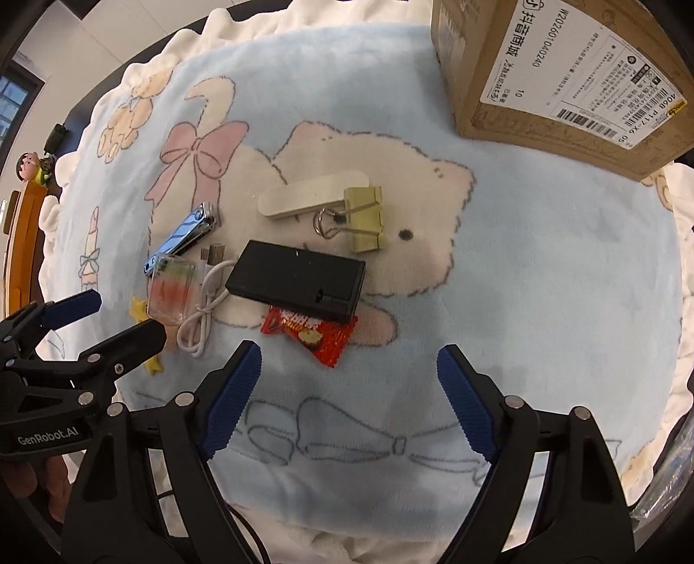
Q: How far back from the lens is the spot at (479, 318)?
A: Around 0.127 m
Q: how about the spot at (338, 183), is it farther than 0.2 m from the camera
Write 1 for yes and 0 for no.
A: 0
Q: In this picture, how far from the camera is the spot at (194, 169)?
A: Around 0.164 m
